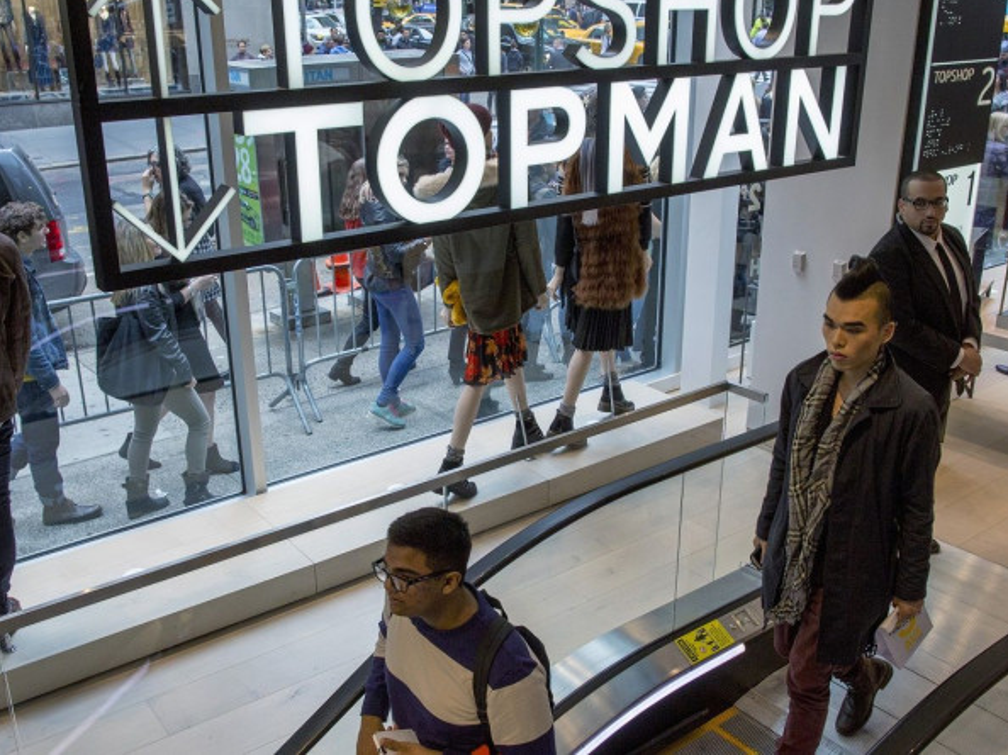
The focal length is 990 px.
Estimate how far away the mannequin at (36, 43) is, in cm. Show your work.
Edges: (32, 6), (42, 91)
Real size ≈ 33.9 cm
Apparent size = √((42 - 32)² + (91 - 6)²) = 86 px
Depth = focal length × real size / apparent size = 990 × 33.9 / 86 = 390.2 cm
